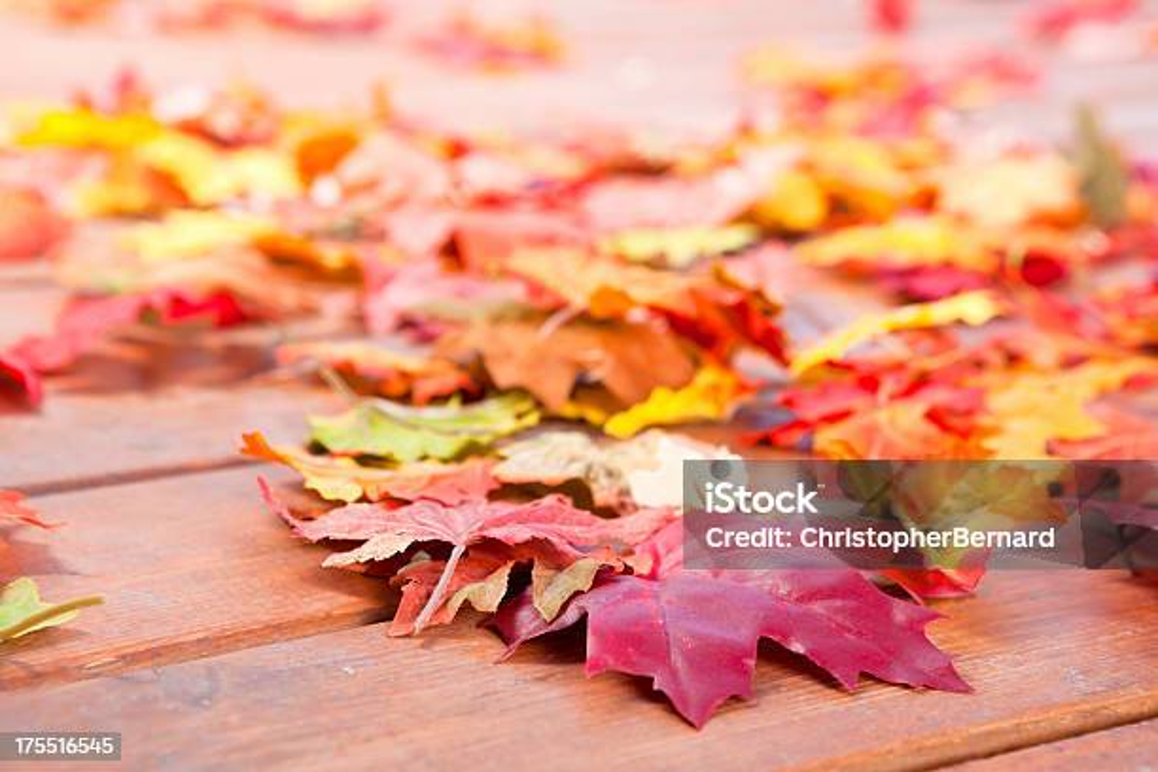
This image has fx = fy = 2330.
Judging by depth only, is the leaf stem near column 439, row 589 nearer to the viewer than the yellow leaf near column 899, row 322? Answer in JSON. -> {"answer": true}
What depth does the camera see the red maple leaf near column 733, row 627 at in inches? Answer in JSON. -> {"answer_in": 20.4}
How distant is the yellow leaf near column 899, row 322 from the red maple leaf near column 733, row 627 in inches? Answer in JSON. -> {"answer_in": 6.2}
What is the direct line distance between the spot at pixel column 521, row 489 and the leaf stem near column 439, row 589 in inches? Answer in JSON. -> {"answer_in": 2.8}
